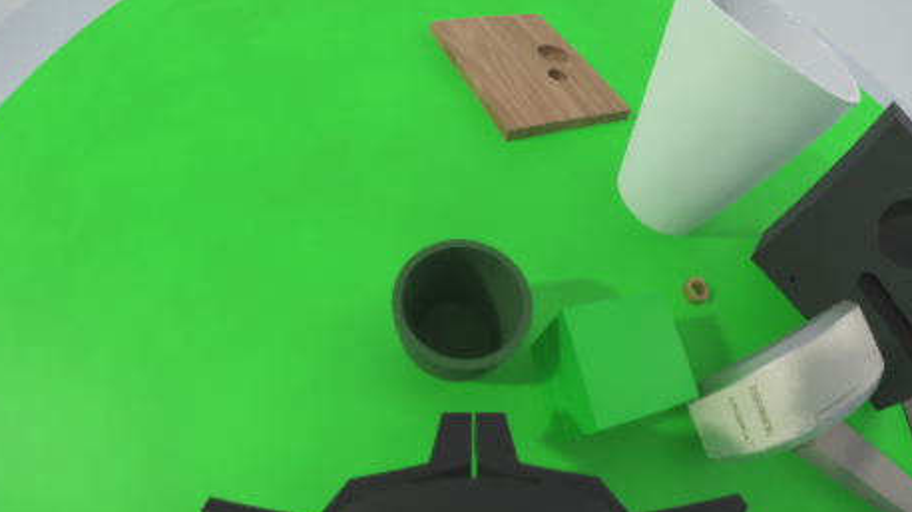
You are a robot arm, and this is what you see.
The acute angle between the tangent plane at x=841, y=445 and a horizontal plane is 0°.
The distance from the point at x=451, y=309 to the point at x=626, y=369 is 7 cm.
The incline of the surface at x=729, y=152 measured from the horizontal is 82°.
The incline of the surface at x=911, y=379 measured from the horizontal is 90°.
